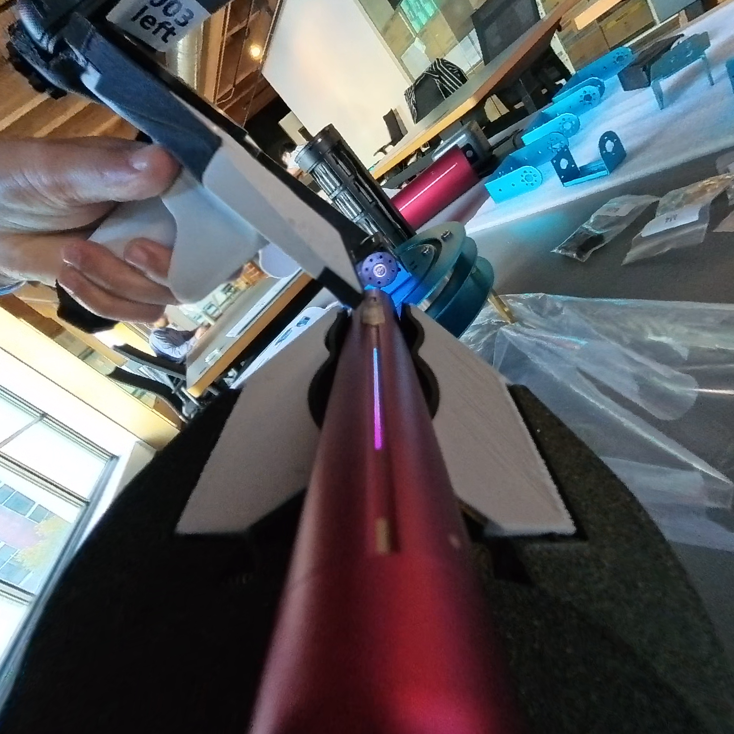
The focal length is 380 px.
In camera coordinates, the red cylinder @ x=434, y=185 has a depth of 20.5 in.
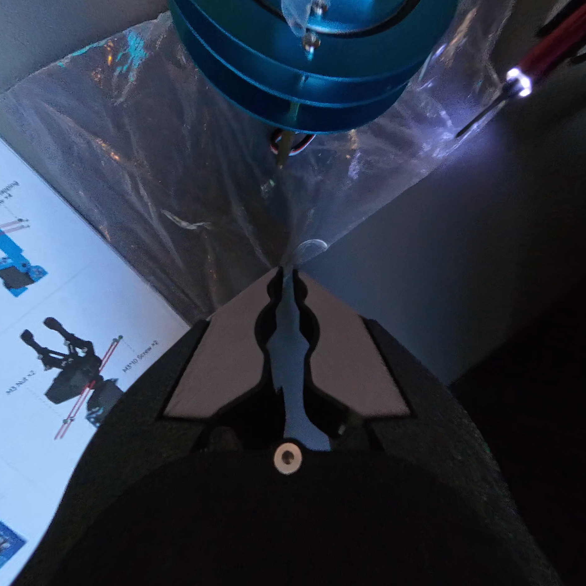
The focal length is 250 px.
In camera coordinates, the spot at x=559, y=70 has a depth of 8.4 in.
